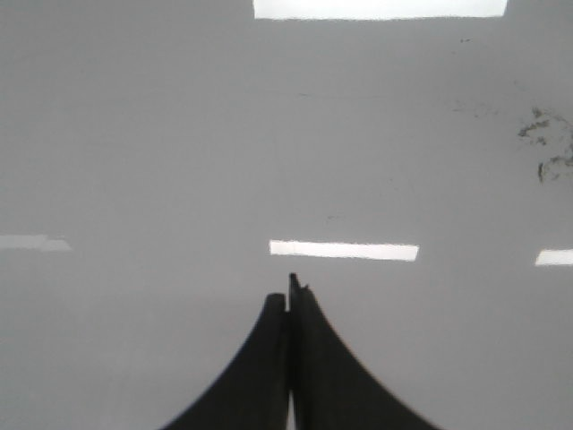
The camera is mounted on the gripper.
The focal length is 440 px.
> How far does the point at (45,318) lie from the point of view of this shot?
33.4 centimetres
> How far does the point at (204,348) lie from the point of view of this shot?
32.0 centimetres
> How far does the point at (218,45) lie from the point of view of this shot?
35.9 centimetres
